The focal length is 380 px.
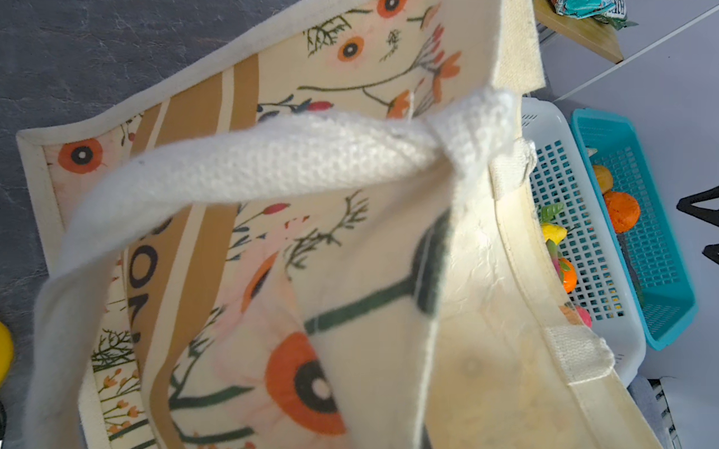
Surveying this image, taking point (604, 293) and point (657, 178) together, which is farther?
point (657, 178)

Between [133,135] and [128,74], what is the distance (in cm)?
8.8

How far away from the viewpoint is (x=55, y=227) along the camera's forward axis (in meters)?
0.276

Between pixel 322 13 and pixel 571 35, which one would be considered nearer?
pixel 322 13

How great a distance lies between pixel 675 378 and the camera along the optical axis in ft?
2.213

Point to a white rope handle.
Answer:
[249, 166]

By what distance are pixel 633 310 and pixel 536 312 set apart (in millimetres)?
340

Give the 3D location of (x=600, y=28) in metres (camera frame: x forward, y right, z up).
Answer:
(0.544, 0.365, 0.276)

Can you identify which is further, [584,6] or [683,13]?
[683,13]

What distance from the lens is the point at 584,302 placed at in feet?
1.727

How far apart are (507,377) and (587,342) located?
0.064 metres

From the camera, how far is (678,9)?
641mm

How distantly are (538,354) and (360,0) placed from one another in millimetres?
229

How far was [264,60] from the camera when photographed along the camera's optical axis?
183 millimetres

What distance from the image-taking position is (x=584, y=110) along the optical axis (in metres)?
0.578

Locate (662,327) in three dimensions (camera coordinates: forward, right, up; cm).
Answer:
(55.4, 47.2, -15.1)

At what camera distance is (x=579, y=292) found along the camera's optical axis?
1.734 feet

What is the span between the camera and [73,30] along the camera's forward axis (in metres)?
0.321
